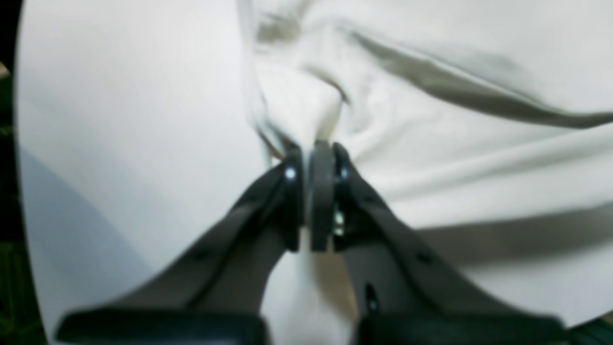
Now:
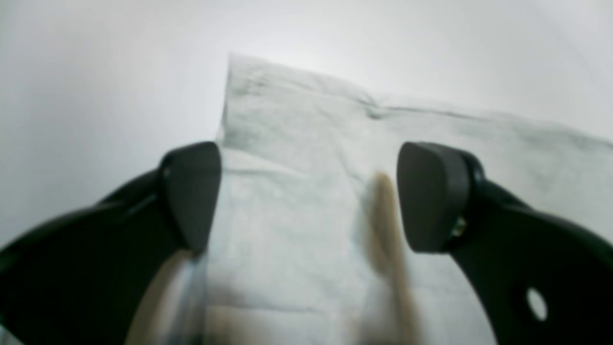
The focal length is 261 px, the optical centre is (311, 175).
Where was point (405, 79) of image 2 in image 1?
out of view
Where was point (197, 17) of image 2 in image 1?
out of view
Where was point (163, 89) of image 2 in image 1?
out of view
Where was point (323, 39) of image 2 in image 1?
out of view
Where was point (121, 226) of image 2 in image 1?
on the gripper
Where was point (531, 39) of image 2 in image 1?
out of view
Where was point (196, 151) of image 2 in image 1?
on the gripper
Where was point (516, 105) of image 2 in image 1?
out of view
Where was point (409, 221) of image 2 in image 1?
on the gripper
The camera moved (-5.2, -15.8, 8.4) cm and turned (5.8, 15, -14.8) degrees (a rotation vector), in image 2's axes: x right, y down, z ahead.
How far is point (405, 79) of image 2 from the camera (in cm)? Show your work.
Match in image 1: out of view, so can't triangulate
Depth by eye: about 15.4 cm
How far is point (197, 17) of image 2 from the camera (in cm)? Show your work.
Match in image 1: out of view, so can't triangulate
Depth by eye: about 13.8 cm
